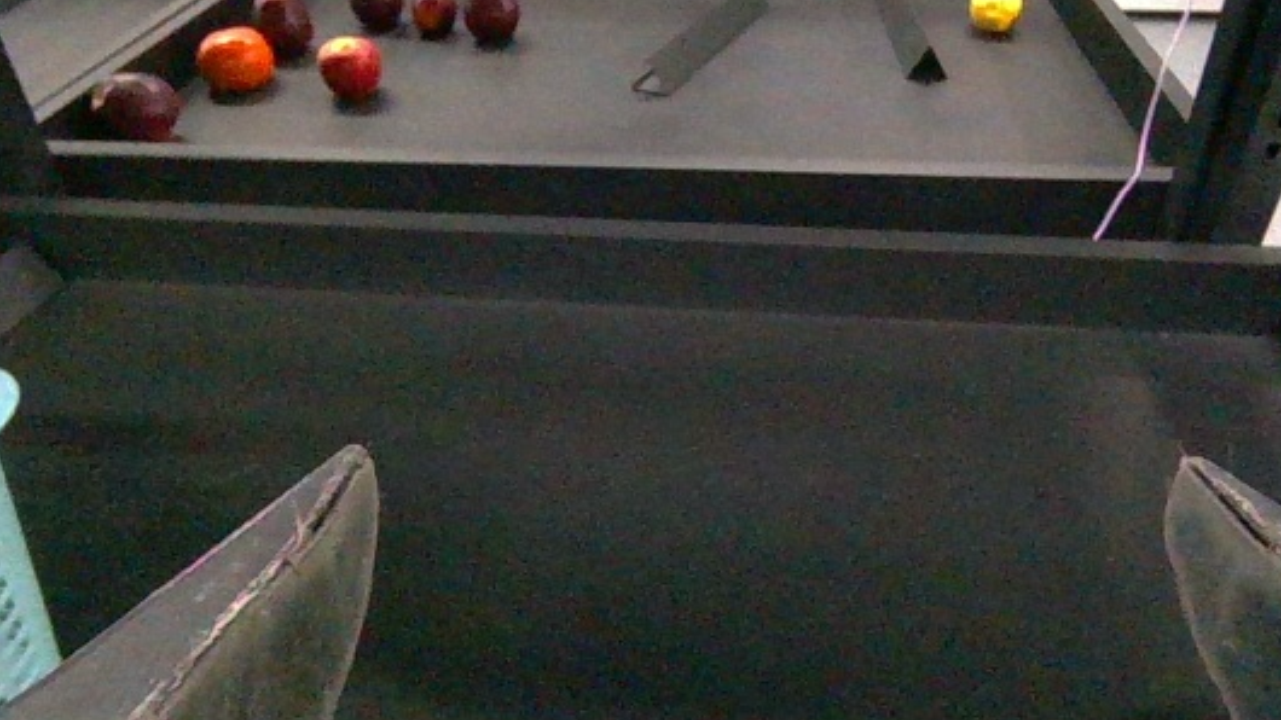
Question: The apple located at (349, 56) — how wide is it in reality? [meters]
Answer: A grasp on the apple located at (349, 56) requires a jaw opening of about 0.065 meters.

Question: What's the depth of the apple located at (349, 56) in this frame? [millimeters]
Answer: The apple located at (349, 56) is at a depth of 1075 millimeters.

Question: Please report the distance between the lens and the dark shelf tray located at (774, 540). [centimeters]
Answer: From the lens, the dark shelf tray located at (774, 540) is about 59.1 centimeters away.

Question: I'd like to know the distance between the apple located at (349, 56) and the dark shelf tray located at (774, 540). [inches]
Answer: Going straight from the apple located at (349, 56) to the dark shelf tray located at (774, 540) covers 30.2 inches.

